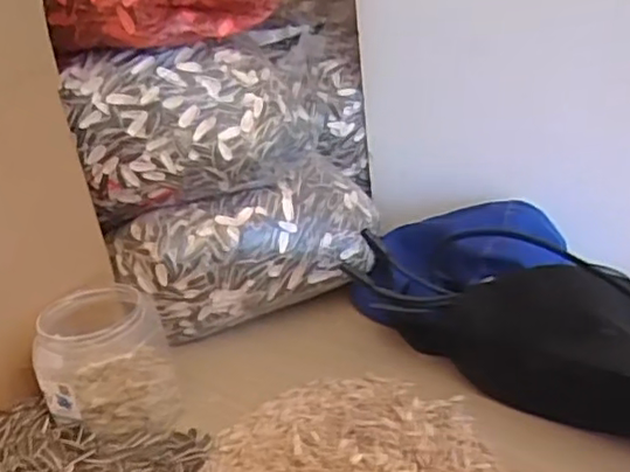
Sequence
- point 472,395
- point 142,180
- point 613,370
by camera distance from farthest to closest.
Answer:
1. point 142,180
2. point 472,395
3. point 613,370

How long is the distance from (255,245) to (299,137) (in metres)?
0.121

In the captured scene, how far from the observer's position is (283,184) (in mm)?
674

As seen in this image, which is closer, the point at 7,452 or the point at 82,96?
the point at 7,452

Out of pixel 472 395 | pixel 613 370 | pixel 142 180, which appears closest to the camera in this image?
pixel 613 370

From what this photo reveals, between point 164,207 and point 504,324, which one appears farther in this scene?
point 164,207

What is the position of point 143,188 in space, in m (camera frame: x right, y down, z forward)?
(-0.160, -0.044, 0.648)

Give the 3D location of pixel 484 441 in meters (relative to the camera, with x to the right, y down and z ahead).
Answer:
(0.130, 0.157, 0.532)

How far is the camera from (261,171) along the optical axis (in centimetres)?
64.6

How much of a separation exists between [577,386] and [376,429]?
0.510 feet

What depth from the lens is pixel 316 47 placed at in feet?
2.687

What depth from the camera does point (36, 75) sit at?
0.572 meters

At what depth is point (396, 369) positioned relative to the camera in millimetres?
630

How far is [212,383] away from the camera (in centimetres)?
63.9

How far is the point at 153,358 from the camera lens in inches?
24.74

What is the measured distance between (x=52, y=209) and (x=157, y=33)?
0.613 ft

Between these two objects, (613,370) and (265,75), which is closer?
(613,370)

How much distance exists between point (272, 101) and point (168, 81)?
0.321 feet

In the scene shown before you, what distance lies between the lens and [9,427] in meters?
0.560

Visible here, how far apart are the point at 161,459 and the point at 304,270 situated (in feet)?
0.731

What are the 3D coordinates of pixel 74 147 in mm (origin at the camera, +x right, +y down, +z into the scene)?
(-215, -79, 619)

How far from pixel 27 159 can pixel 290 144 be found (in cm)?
24.4

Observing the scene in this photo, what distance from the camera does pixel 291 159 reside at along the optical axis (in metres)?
0.708
